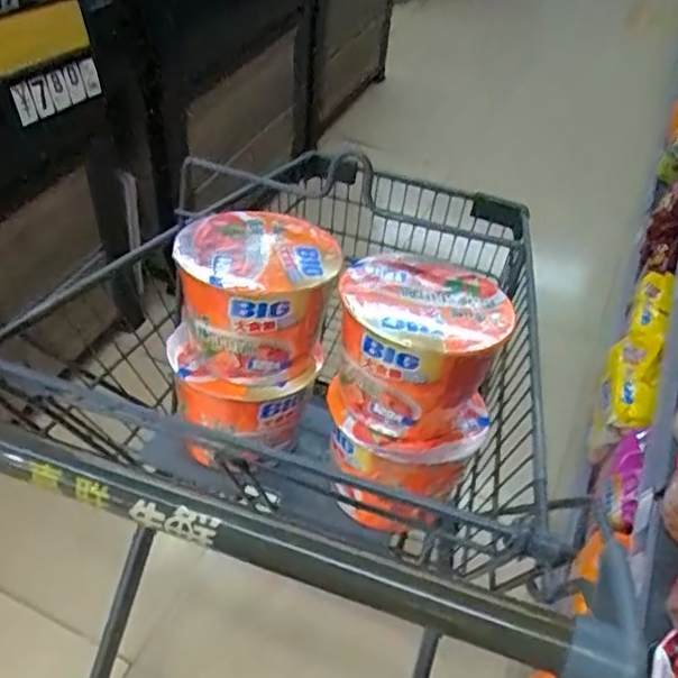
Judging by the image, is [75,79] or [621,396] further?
[621,396]

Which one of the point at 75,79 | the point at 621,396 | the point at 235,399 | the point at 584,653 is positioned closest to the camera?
the point at 584,653

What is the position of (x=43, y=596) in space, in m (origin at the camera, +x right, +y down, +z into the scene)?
(-0.630, 0.548, 1.448)

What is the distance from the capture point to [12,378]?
522 mm

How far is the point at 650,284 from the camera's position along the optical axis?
1475 mm

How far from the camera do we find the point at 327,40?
219.0 cm

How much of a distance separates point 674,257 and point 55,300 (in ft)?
4.49

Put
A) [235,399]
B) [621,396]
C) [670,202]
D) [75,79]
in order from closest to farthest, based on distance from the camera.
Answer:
[235,399] → [75,79] → [621,396] → [670,202]

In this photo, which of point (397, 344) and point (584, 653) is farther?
point (397, 344)

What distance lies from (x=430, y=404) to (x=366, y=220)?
2.113 ft

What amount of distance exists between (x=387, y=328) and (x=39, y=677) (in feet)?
3.78

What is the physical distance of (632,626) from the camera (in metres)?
0.31

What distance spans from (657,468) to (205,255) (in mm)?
819

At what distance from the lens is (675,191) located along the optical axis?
67.01 inches

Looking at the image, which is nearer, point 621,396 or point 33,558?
point 621,396

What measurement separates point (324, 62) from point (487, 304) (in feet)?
6.27

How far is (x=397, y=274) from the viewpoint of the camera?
0.59 metres

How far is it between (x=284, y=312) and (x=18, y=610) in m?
1.07

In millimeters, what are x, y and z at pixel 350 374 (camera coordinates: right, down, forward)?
(10, 30, 584)

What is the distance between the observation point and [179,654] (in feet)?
3.98

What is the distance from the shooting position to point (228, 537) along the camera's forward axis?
1.106 feet

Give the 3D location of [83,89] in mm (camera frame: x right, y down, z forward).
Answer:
(-424, -414, 1128)

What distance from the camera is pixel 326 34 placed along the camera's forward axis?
2.15m
